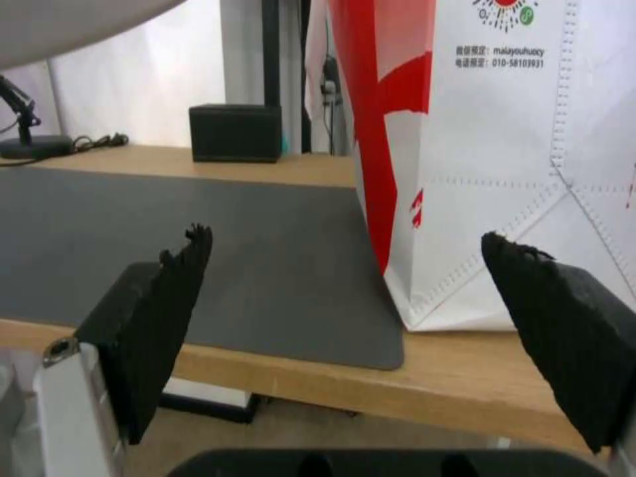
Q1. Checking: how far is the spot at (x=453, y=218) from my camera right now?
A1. 233 millimetres

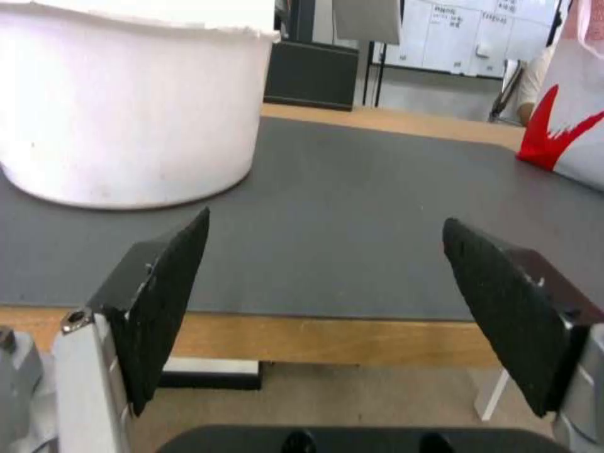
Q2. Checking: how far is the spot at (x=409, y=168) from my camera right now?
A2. 371 millimetres

